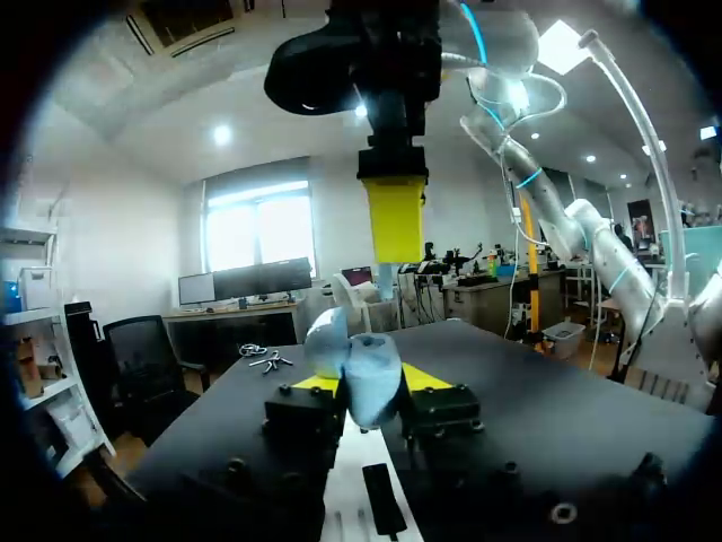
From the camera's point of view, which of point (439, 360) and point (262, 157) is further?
point (262, 157)

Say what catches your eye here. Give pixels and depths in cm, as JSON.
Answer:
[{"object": "case", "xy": [361, 366], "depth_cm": 9.9}]

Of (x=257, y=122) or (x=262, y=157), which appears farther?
(x=262, y=157)

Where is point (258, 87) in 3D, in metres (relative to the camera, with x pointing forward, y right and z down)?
(1.328, -0.930, -1.556)

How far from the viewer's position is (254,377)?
44.8 cm

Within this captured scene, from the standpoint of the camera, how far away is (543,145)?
94.36 inches

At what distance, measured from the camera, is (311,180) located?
107.00 inches

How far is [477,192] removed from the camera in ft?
9.389

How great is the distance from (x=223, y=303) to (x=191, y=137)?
1871 millimetres

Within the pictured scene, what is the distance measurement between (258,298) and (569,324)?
9.809 feet

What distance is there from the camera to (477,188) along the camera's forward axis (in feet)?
9.391

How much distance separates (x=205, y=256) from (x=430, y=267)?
107.90 inches

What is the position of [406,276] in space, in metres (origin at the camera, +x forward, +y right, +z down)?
(2.564, 0.381, 0.000)

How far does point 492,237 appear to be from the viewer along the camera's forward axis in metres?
2.871

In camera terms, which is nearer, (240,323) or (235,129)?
(235,129)

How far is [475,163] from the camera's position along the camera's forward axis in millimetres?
2851

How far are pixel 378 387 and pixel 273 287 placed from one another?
246.4 cm

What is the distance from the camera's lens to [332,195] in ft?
9.027
